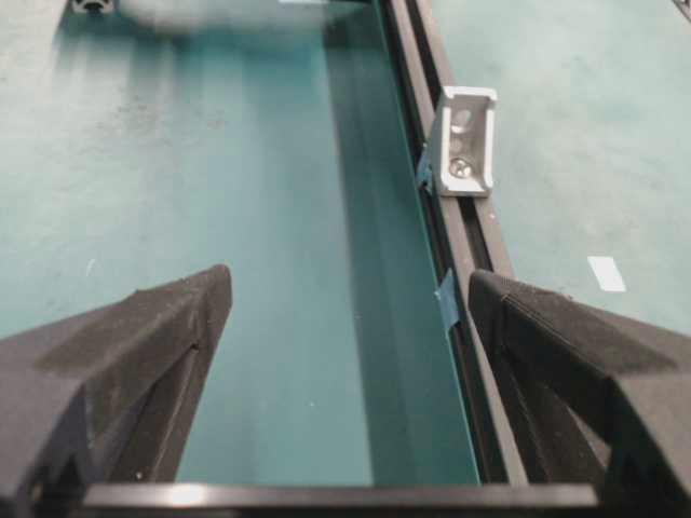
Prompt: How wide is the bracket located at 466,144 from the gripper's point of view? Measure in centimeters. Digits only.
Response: 2.3

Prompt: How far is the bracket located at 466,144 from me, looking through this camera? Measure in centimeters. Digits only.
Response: 25.4

